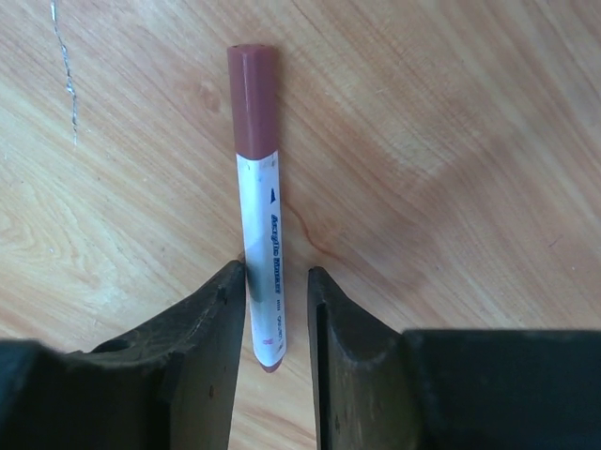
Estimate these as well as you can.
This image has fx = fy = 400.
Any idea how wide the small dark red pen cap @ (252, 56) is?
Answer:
1.3 cm
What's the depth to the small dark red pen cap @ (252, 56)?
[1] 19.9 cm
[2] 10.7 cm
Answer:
2
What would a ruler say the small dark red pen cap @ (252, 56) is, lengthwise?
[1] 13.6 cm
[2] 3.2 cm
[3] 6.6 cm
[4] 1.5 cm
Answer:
2
